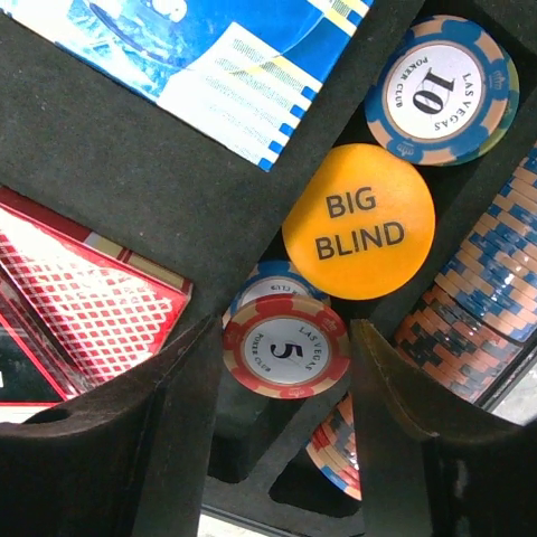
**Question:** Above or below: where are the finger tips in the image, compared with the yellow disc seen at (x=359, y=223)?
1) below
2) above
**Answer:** 1

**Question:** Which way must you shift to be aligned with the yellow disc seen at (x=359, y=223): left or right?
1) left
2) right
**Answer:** 2

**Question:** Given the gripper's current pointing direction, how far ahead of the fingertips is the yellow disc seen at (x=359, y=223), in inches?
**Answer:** 1.0 in.

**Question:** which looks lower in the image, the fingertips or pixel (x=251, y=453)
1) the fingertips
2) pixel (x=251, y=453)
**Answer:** 2

